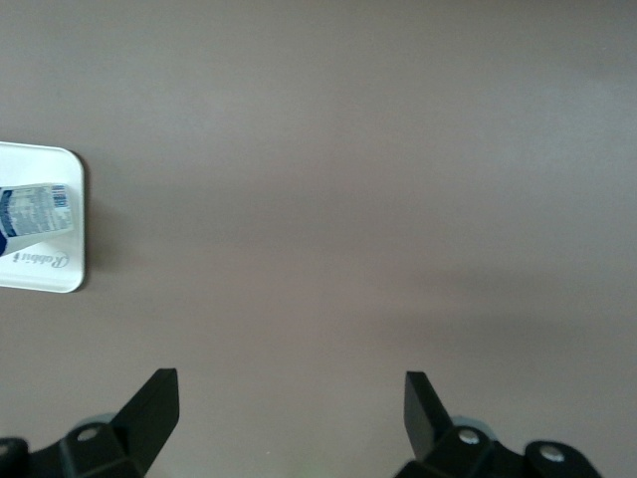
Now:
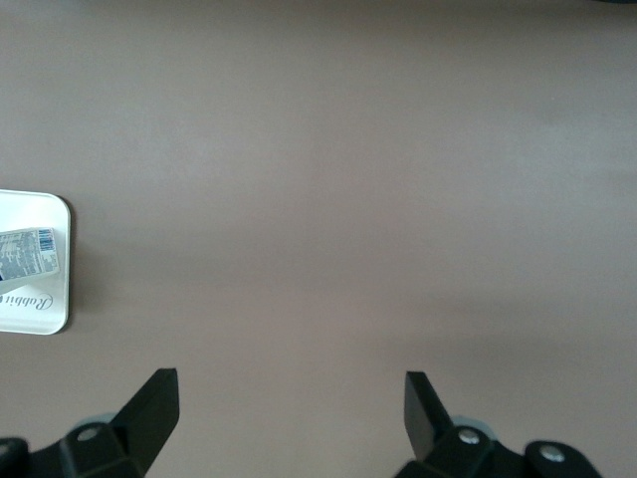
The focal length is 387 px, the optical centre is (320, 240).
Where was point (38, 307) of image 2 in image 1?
[54, 265]
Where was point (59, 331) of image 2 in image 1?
[75, 289]
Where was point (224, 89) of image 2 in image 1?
[243, 36]
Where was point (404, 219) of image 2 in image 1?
[432, 181]
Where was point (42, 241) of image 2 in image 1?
[55, 197]
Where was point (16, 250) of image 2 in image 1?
[29, 206]
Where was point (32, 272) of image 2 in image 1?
[46, 229]
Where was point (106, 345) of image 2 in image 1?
[123, 304]
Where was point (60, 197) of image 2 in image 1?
[72, 152]
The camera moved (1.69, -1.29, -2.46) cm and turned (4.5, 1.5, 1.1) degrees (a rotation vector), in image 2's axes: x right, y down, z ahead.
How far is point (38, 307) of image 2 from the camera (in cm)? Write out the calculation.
Match in image 1: (54, 265)
Lens distortion: small
Corrected for the turn = (54, 265) rotated by (-4.5, -1.5, -1.1) degrees = (37, 302)
Parallax in y = 302 − 307 = -5 px, too small to triangulate
Depth ≈ 59.5 cm
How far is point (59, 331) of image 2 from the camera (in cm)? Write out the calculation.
Match in image 1: (75, 289)
Lens distortion: small
Corrected for the turn = (75, 289) rotated by (-4.5, -1.5, -1.1) degrees = (58, 326)
Parallax in y = 326 − 331 = -5 px, too small to triangulate
Depth ≈ 60.4 cm
